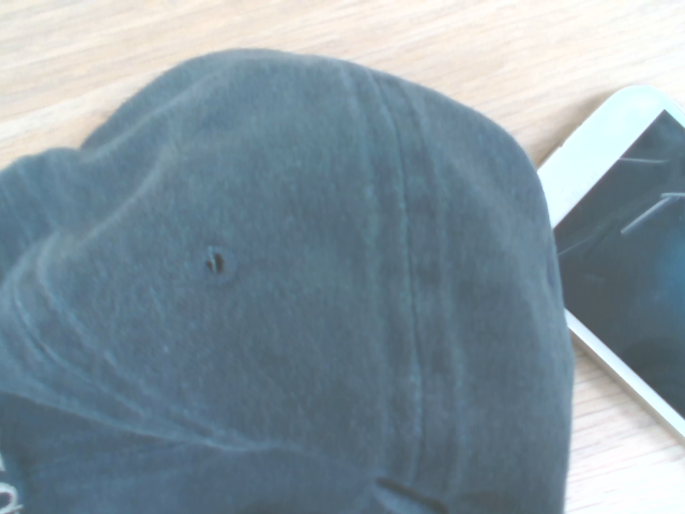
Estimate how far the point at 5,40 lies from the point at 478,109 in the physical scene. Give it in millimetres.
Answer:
132 millimetres or so.
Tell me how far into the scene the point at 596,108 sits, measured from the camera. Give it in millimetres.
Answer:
177 millimetres.
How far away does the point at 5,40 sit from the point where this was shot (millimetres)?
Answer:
Depth: 180 millimetres.
